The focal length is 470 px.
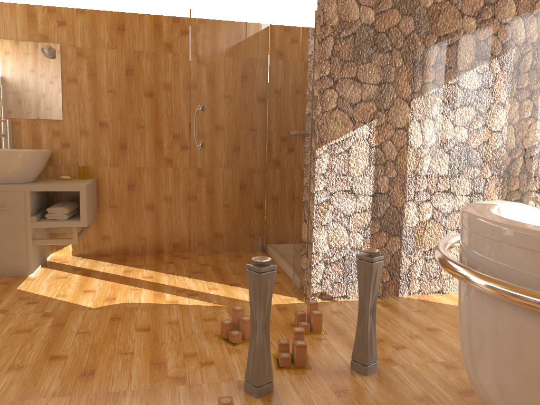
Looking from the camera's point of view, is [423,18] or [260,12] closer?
[423,18]

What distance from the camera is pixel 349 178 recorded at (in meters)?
2.51

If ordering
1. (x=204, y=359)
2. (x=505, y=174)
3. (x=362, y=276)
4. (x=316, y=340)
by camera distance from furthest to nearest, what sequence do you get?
(x=505, y=174) → (x=316, y=340) → (x=204, y=359) → (x=362, y=276)

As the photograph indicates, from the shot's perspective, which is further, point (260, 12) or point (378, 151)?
point (260, 12)

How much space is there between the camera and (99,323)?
2.21 m

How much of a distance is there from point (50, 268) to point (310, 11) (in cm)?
229

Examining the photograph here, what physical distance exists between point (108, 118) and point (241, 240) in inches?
51.0

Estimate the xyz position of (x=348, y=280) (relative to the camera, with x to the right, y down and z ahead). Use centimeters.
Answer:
(44, 43, 259)

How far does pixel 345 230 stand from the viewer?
2.55 meters

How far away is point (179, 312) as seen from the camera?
2.37 meters

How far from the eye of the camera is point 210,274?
305 cm

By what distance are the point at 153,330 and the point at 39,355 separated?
1.55 ft

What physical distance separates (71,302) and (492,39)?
2.70 m

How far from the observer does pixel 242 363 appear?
1.85 m

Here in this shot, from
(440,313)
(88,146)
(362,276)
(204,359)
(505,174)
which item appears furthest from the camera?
(88,146)

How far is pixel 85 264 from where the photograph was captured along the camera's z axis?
10.6 ft

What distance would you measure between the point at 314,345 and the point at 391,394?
17.8 inches

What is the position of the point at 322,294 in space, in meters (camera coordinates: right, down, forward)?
(0.29, 0.51, 2.57)

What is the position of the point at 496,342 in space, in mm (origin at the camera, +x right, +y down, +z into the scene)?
(565, 349, 1167)

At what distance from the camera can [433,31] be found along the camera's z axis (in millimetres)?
2509

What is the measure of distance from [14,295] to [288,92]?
2.33 meters

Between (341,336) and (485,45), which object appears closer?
(341,336)

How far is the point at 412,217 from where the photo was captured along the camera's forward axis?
263 cm
